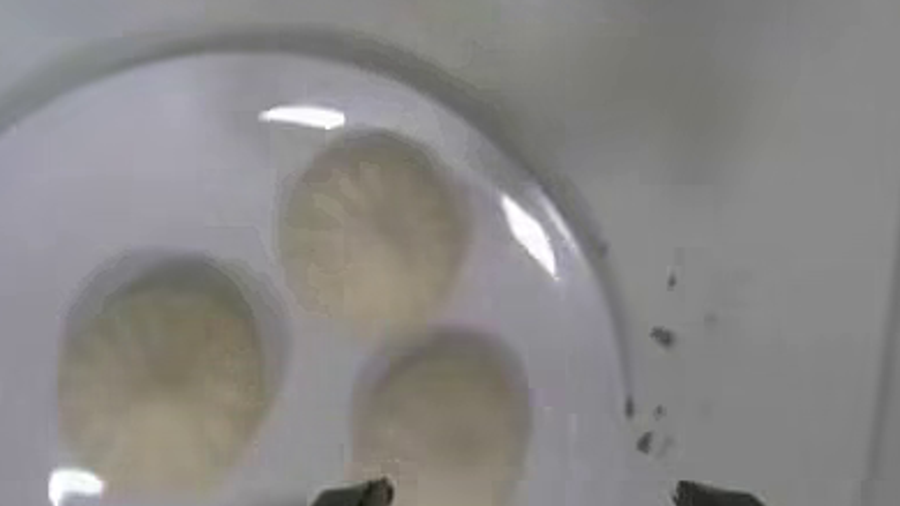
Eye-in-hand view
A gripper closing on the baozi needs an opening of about 3.3 in.
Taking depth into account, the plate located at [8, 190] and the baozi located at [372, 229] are 5.5 in apart.
